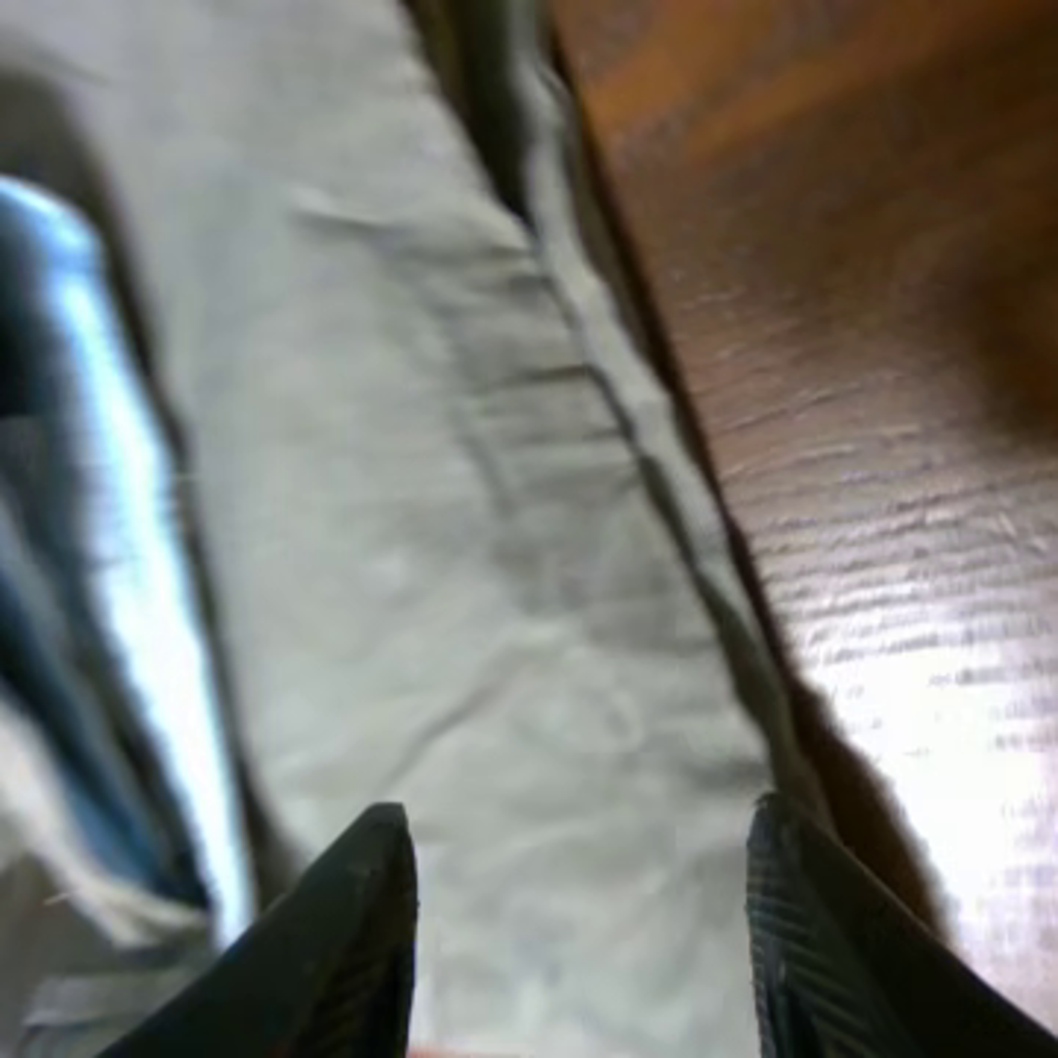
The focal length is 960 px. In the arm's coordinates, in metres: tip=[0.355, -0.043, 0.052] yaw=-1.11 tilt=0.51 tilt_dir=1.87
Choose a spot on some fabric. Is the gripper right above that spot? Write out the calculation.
Fabric: at (495, 645)
Where the gripper would land: (770, 631)
Error right in the picture ≈ -0.046 m
Error up in the picture ≈ -0.010 m
Picture right, in the arm's axes = (cos(yaw), sin(yaw)) = (cos(-1.11), sin(-1.11)) = (0.445, -0.896)
Picture up, in the arm's axes = (-sin(yaw), cos(yaw)) = (0.896, 0.445)
Move = error right × picture right + error up × picture up = -0.046 × (0.445, -0.896) + (-0.010) × (0.896, 0.445) = (-0.029, 0.037) m
New position = tip + move = (0.355, -0.043) + (-0.029, 0.037) = (0.326, -0.006) m
Length of the move = √((-0.029)² + 0.037²) = 0.047 m
Lined up (within 0.02 m)? 0.047 ≥ 0.02, so no
